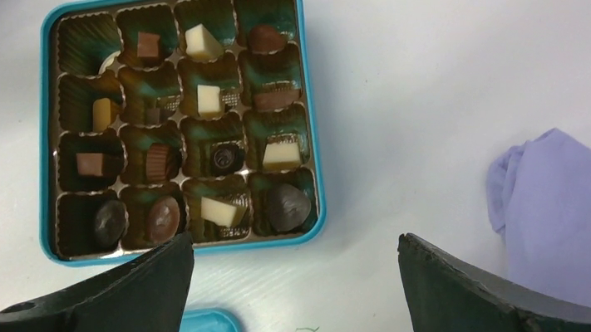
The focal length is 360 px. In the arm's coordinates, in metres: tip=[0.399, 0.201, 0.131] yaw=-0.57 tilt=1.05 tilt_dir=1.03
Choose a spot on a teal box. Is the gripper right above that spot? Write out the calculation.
Teal box: at (93, 65)
Going straight down, the gripper lands at: (301, 246)
Error right in the image ~ -0.164 m
Error up in the image ~ 0.142 m
Image right, in the arm's axes = (cos(yaw), sin(yaw)) = (cos(-0.57), sin(-0.57)) = (0.842, -0.540)
Image up, in the arm's axes = (-sin(yaw), cos(yaw)) = (0.540, 0.842)
Move = error right * image right + error up * image up = -0.164 * (0.842, -0.540) + 0.142 * (0.540, 0.842) = (-0.061, 0.208) m
Goal = tip + move = (0.399, 0.201) + (-0.061, 0.208) = (0.338, 0.409) m
Distance to move = sqrt((-0.061)**2 + 0.208**2) = 0.217 m
Lined up (within 0.02 m)? 0.217 >= 0.02, so no
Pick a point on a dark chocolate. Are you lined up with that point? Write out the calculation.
Dark chocolate: at (288, 207)
Going straight down, the gripper lands at: (301, 246)
Error right in the image ~ -0.009 m
Error up in the image ~ 0.027 m
Image right, in the arm's axes = (cos(yaw), sin(yaw)) = (cos(-0.57), sin(-0.57)) = (0.842, -0.540)
Image up, in the arm's axes = (-sin(yaw), cos(yaw)) = (0.540, 0.842)
Move = error right * image right + error up * image up = -0.009 * (0.842, -0.540) + 0.027 * (0.540, 0.842) = (0.007, 0.028) m
Goal = tip + move = (0.399, 0.201) + (0.007, 0.028) = (0.406, 0.229) m
Distance to move = sqrt(0.007**2 + 0.028**2) = 0.029 m
Lined up (within 0.02 m)? 0.029 >= 0.02, so no
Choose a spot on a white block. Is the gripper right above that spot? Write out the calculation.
White block: at (205, 49)
Going straight down, the gripper lands at: (301, 246)
Error right in the image ~ -0.069 m
Error up in the image ~ 0.141 m
Image right, in the arm's axes = (cos(yaw), sin(yaw)) = (cos(-0.57), sin(-0.57)) = (0.842, -0.540)
Image up, in the arm's axes = (-sin(yaw), cos(yaw)) = (0.540, 0.842)
Move = error right * image right + error up * image up = -0.069 * (0.842, -0.540) + 0.141 * (0.540, 0.842) = (0.018, 0.156) m
Goal = tip + move = (0.399, 0.201) + (0.018, 0.156) = (0.417, 0.357) m
Distance to move = sqrt(0.018**2 + 0.156**2) = 0.157 m
Lined up (within 0.02 m)? 0.157 >= 0.02, so no
